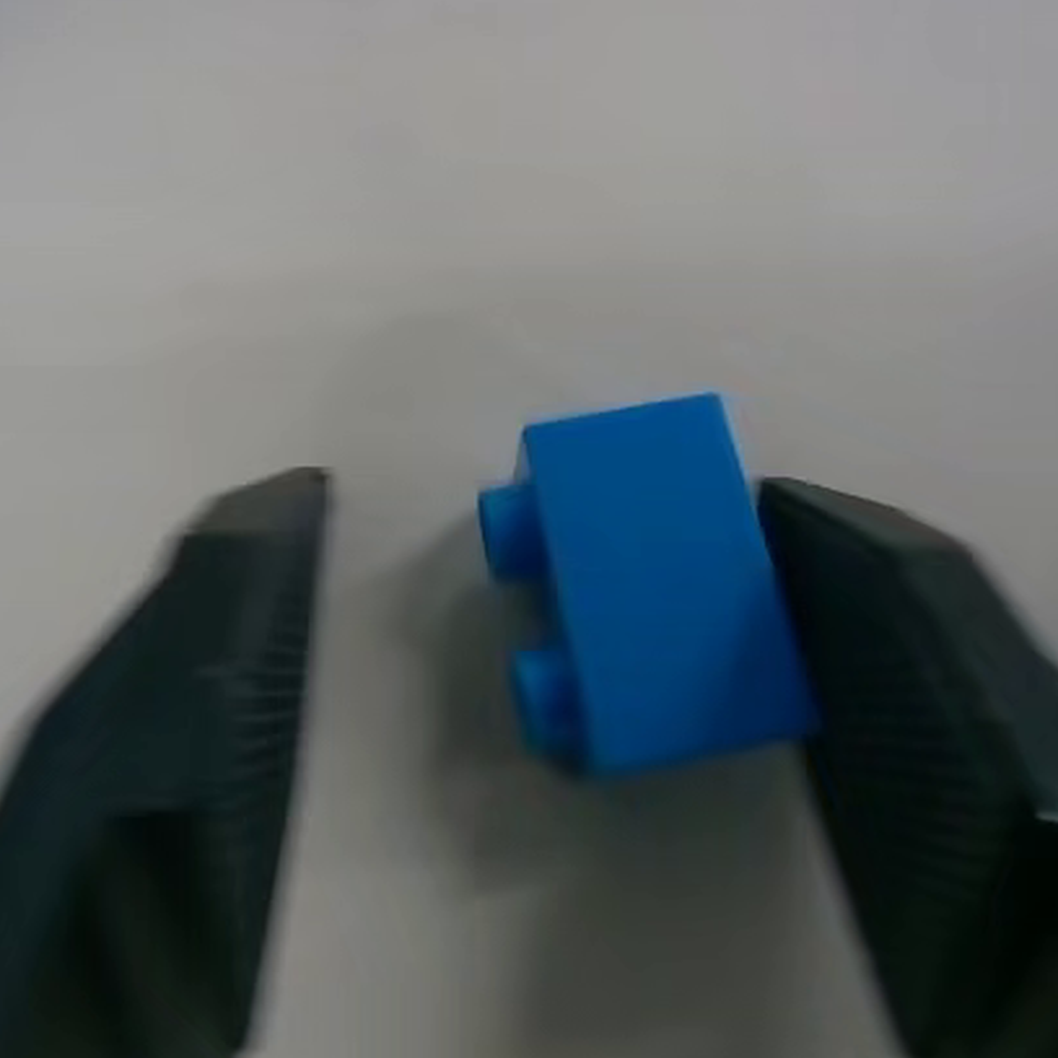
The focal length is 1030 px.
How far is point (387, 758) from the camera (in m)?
0.098
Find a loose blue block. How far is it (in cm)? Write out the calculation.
Position in the image: (649, 579)
Edge pixels: (604, 414), (677, 764)
Span in the image = sqrt((677 - 604)**2 + (764 - 414)**2) = 358 px
Real span ~ 3.1 cm
Depth = focal length * real span / span in the image = 1030 * 3.1 / 358 = 8.9 cm
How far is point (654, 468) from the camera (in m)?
0.091
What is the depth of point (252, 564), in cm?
7.8
